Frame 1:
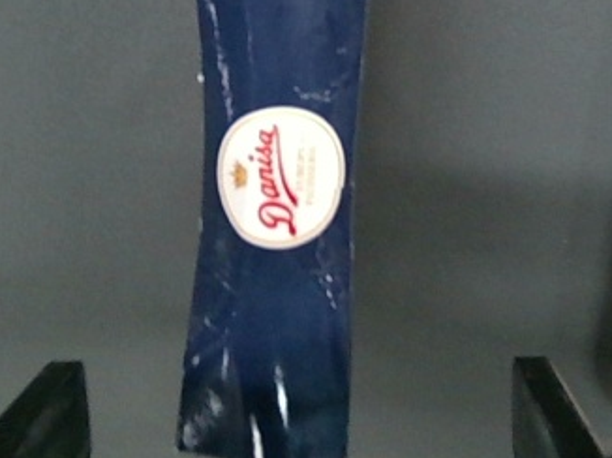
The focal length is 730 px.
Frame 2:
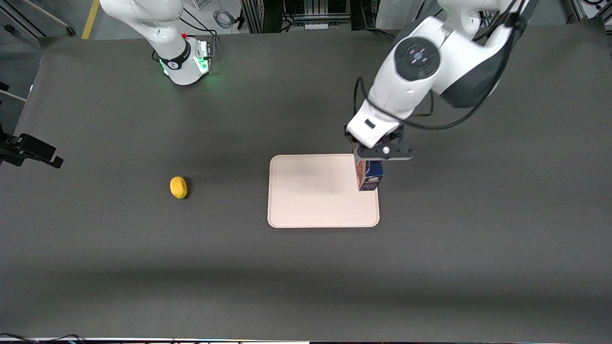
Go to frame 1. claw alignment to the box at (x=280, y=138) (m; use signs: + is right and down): 0.00, -0.05
